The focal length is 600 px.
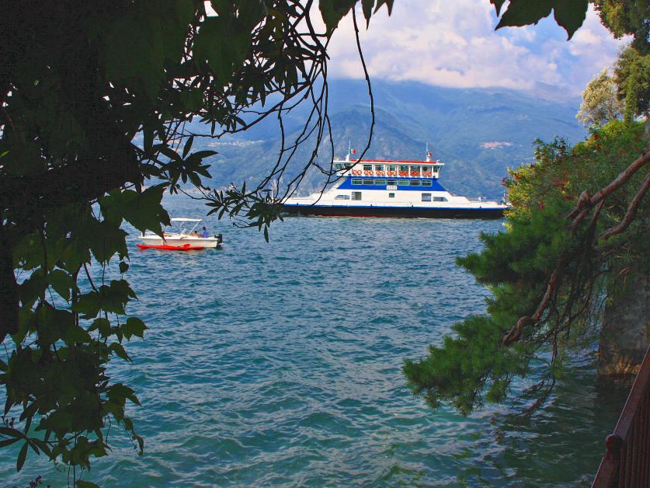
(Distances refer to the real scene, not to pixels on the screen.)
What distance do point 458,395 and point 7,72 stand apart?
16.1ft

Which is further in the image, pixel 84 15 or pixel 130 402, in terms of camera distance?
pixel 130 402

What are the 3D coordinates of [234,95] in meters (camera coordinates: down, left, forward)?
(-0.59, 0.35, 2.36)

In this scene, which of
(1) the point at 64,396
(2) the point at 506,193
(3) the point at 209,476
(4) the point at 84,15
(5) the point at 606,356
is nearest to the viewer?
(4) the point at 84,15

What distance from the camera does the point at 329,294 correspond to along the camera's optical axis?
868 inches

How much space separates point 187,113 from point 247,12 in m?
1.01

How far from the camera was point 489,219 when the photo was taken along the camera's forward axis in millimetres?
53796

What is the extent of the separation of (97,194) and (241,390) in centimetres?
1057

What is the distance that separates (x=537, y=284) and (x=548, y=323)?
983mm

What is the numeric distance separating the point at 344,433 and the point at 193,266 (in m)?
21.1

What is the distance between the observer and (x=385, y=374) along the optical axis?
12340 millimetres

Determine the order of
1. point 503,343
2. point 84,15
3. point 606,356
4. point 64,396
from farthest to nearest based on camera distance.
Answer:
1. point 606,356
2. point 503,343
3. point 64,396
4. point 84,15

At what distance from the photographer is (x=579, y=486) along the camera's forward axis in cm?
749

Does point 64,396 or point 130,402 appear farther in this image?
point 130,402

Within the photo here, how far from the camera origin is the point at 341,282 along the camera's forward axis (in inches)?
975

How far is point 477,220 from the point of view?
53.0m

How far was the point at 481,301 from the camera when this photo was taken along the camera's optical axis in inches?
758

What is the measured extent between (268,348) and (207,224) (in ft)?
138

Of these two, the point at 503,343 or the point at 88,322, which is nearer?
the point at 503,343

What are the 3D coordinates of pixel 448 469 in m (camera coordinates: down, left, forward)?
(3.02, -1.65, 8.07)

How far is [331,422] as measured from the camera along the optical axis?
1001 centimetres

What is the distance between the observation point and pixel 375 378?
12120mm

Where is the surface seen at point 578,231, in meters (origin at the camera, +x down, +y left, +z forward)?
(-0.11, -2.27, 5.40)
